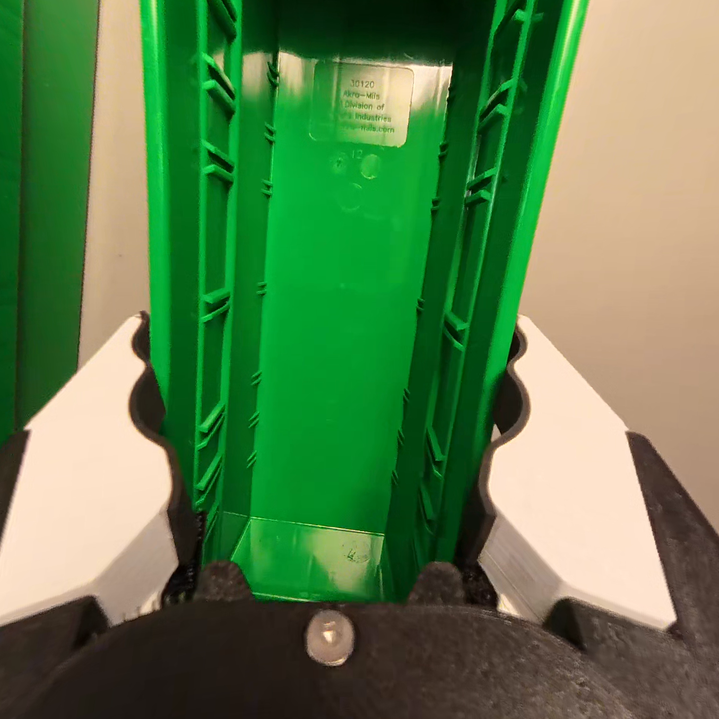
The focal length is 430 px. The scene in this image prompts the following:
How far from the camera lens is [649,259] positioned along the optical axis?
0.208 metres

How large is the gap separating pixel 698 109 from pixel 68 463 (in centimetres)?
26.1

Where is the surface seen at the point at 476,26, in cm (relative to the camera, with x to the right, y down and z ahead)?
(3.8, -11.1, 14.2)

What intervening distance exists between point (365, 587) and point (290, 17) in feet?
0.802

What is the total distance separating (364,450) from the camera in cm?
20.7

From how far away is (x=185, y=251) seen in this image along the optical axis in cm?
11.5

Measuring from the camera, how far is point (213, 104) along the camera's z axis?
119mm

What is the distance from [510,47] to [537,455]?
10.9cm

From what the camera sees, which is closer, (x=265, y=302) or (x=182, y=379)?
(x=182, y=379)

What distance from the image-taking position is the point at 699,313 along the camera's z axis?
0.214 m

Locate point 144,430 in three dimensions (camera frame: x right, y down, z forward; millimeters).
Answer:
(-42, 14, 81)

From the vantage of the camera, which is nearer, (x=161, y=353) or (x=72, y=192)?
(x=161, y=353)

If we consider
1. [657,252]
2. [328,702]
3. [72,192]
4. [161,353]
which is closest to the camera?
[328,702]

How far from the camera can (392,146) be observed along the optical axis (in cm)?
17.1

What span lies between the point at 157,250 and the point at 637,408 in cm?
23.2

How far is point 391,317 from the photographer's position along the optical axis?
0.624 feet

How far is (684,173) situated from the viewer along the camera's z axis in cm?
19.7
